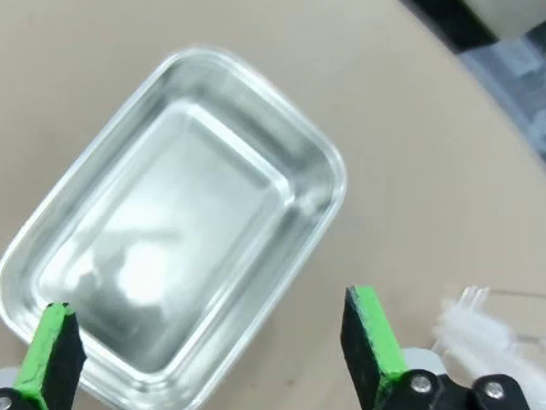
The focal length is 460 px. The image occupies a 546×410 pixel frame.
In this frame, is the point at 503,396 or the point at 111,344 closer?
the point at 503,396

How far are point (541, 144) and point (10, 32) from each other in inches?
70.71

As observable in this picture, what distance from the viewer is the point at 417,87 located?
0.375m

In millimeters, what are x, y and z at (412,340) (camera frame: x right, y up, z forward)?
(112, -106, 345)

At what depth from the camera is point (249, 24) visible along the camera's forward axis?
1.071ft

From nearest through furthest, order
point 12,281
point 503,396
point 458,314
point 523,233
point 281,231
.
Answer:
point 503,396 < point 12,281 < point 458,314 < point 281,231 < point 523,233

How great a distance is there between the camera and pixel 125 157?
28.3 cm

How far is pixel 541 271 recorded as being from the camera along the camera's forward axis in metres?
0.410

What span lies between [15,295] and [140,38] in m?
0.189

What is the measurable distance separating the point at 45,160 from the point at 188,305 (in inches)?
5.14

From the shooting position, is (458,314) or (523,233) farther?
(523,233)

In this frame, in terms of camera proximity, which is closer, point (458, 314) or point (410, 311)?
point (458, 314)

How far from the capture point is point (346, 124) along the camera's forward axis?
34.5 centimetres

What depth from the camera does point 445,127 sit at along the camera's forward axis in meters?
0.381

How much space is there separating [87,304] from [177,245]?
69mm

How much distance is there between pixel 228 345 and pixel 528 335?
307mm

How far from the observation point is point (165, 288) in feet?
0.934

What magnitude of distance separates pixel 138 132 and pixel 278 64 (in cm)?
11.6

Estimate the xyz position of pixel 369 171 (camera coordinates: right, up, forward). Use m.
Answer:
(0.073, 0.025, 0.347)

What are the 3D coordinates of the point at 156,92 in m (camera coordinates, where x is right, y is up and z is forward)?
(-0.069, 0.067, 0.265)

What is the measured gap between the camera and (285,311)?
31.1 centimetres

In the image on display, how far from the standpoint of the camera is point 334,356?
0.320m

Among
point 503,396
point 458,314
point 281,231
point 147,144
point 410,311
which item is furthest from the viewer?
point 410,311
